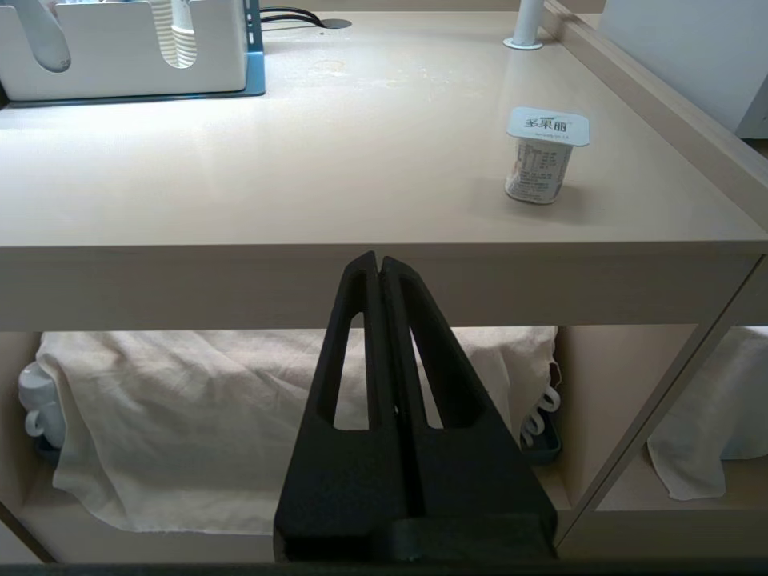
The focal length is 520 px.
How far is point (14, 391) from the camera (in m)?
0.733
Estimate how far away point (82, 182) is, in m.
0.473
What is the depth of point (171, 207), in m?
0.441
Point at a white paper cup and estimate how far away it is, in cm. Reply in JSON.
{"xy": [534, 181], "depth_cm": 43.0}
